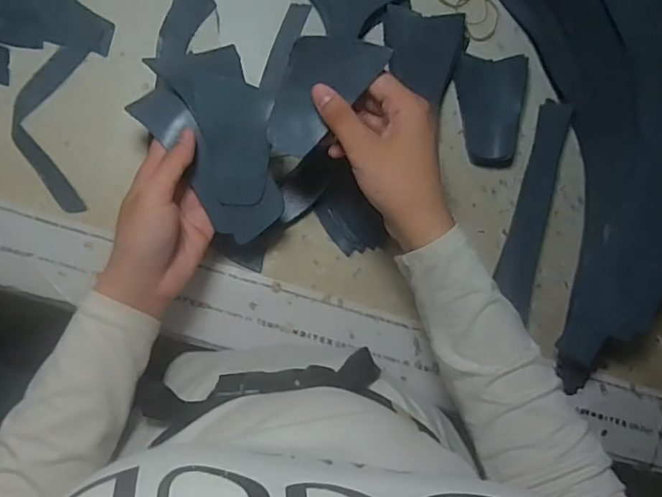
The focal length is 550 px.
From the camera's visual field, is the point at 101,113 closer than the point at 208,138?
No

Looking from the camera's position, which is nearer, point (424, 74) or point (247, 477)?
point (247, 477)

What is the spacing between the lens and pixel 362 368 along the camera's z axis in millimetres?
368

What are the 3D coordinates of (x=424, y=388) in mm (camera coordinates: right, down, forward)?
(79, 119, 463)

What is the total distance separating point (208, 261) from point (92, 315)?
129 millimetres

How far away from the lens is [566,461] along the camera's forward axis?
32.9 cm

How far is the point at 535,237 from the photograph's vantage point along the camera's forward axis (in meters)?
0.481

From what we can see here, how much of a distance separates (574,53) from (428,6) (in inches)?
5.31

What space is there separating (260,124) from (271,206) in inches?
2.41

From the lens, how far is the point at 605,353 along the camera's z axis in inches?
19.13

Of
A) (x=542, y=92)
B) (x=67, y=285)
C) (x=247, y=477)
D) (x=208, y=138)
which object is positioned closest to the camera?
(x=247, y=477)

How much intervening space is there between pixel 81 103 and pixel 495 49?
1.205 feet

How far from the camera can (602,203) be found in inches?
18.18

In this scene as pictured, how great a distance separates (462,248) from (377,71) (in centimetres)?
12.0

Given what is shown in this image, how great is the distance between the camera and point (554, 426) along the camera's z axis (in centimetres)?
33.4

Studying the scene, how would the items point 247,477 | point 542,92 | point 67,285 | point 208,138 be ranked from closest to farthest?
point 247,477
point 208,138
point 67,285
point 542,92

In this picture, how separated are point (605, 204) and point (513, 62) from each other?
0.148 m

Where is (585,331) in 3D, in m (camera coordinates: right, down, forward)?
(0.210, 0.068, 0.448)

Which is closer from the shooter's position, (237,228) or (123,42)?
(237,228)

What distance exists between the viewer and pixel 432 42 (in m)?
0.476

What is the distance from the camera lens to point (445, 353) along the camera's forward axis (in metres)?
0.355

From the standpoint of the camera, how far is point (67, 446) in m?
0.326

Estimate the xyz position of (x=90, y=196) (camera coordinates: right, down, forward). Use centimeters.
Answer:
(-19.6, -4.2, 44.6)
